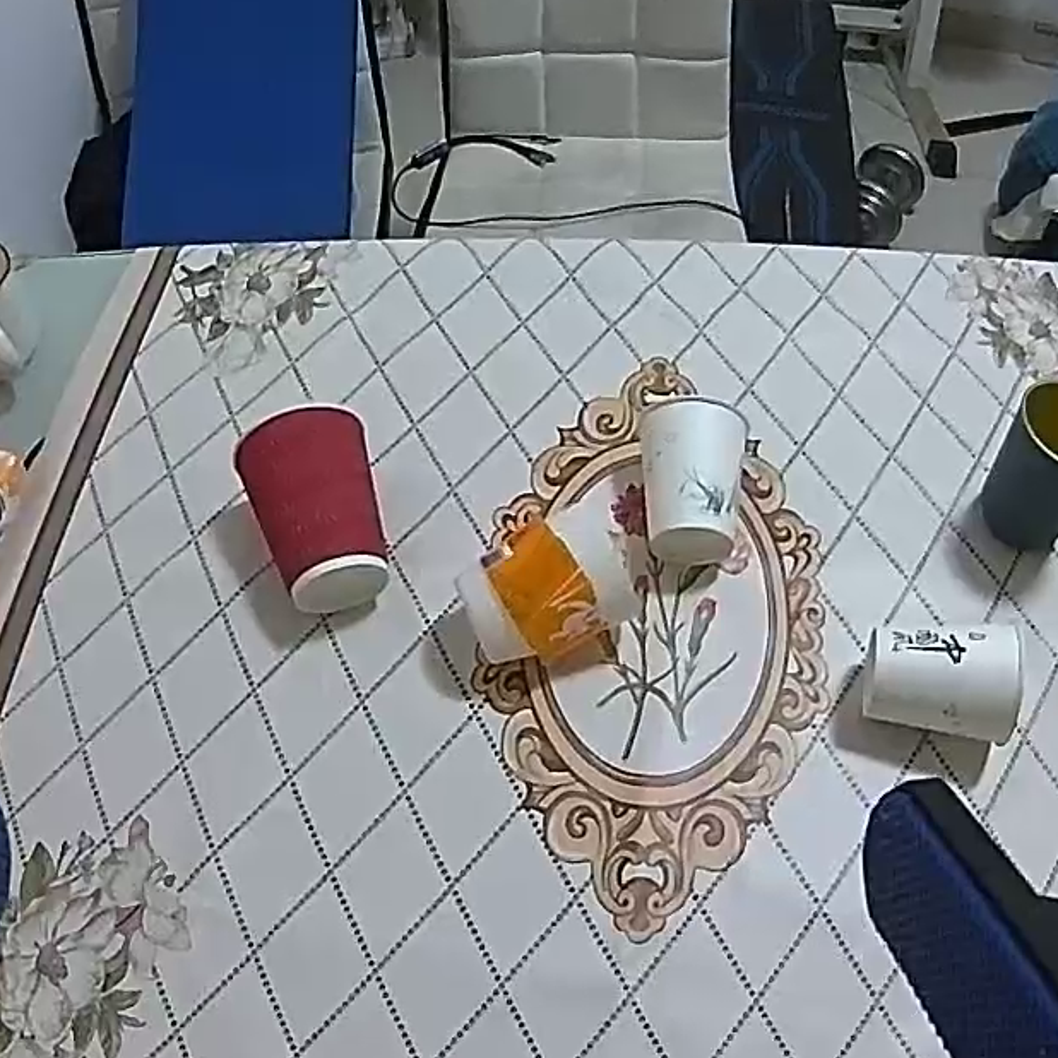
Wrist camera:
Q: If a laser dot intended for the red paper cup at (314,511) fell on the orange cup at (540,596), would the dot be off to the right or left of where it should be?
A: right
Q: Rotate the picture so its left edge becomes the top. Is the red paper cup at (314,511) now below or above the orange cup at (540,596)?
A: above
